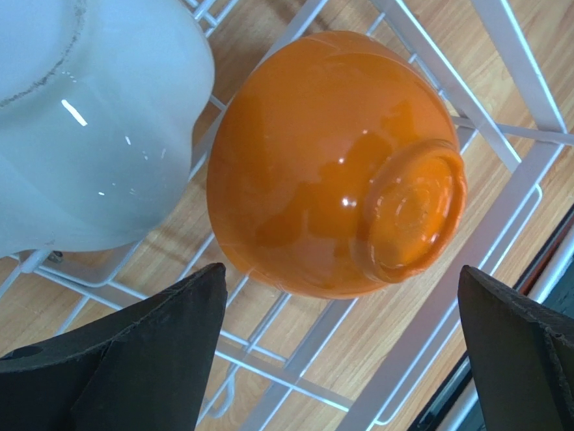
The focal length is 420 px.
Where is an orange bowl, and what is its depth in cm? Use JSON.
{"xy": [336, 172], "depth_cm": 13.7}
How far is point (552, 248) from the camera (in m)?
0.429
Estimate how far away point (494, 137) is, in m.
0.219
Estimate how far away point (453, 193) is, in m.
0.165
